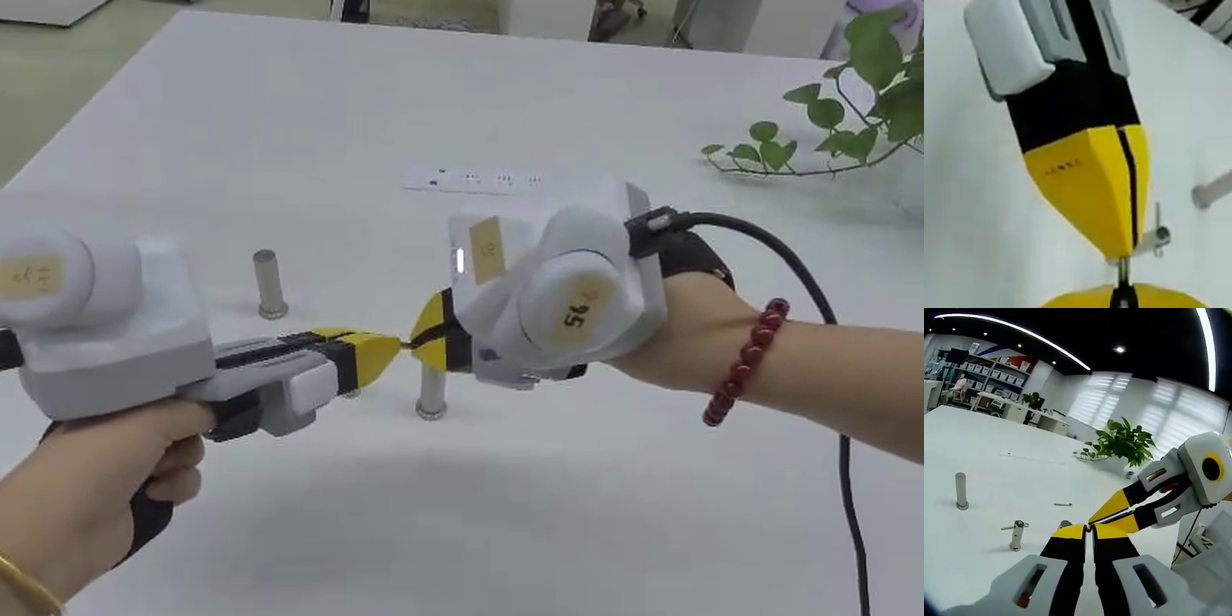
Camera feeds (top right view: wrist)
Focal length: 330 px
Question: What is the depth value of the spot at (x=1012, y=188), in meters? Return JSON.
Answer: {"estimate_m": 0.240}

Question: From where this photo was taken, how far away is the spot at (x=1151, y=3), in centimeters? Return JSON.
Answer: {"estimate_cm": 46.7}

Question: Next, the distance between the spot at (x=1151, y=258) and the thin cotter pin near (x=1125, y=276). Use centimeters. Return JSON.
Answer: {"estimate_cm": 15.8}

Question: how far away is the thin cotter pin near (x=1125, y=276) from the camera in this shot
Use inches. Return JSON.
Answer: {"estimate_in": 4.6}

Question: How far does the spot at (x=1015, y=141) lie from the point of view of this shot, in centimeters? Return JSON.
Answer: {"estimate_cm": 26.0}

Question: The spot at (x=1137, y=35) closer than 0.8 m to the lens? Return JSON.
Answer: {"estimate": true}

